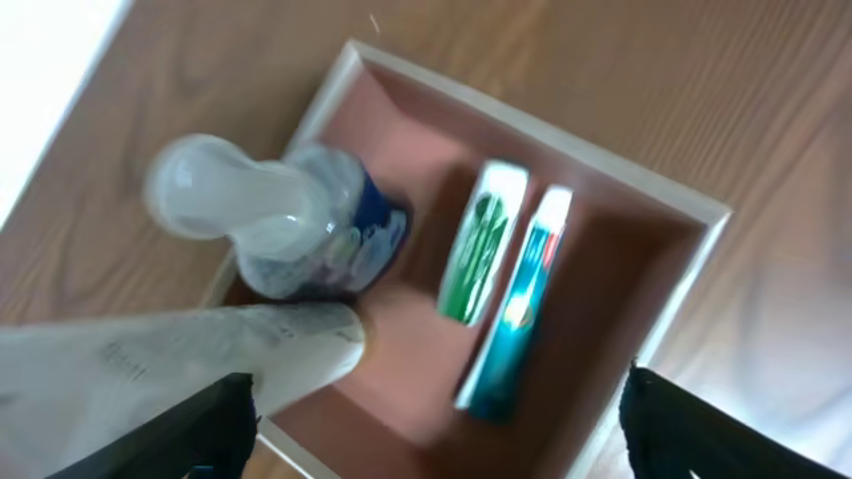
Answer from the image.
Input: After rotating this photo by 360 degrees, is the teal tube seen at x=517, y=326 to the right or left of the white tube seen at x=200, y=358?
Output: right
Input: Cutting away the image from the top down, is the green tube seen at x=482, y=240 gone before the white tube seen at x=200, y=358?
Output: yes
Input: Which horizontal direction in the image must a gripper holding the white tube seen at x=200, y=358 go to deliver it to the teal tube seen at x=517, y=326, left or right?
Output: right
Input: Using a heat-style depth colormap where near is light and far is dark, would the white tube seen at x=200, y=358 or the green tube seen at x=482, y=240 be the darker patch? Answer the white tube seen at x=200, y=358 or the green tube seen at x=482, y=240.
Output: the green tube
